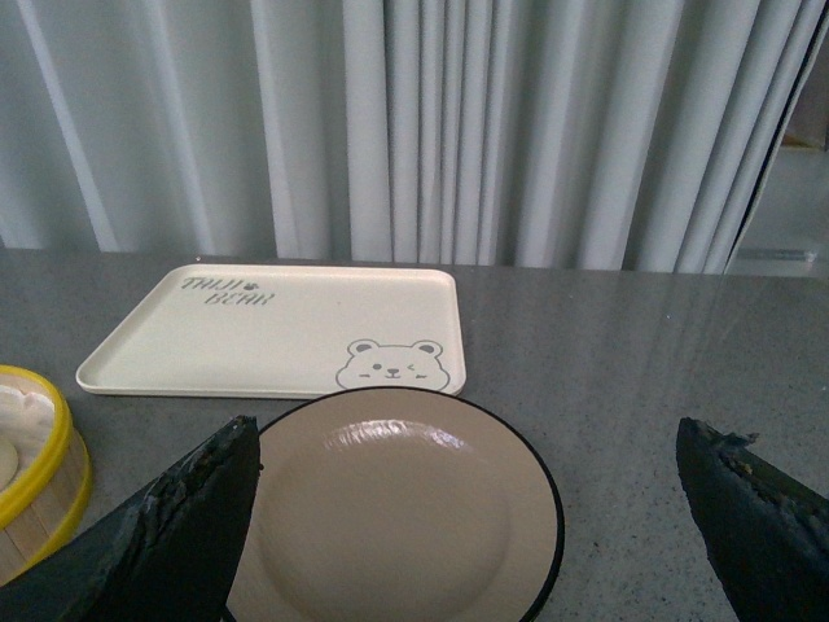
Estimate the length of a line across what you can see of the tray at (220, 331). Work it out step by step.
True size ≈ 37.8 cm
Opposite edges: (115, 328), (460, 336)
Size in the image = √((460 - 115)² + (336 - 328)²) = 345 px
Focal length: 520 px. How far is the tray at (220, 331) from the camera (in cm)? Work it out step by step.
Depth = focal length × true size / size in the image = 520 × 37.8 / 345 = 57.0 cm
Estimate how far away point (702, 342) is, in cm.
57.9
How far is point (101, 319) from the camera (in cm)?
59.5
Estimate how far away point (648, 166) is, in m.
0.69
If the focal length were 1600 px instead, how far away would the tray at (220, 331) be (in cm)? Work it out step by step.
Depth = focal length × true size / size in the image = 1600 × 37.8 / 345 = 175.3 cm
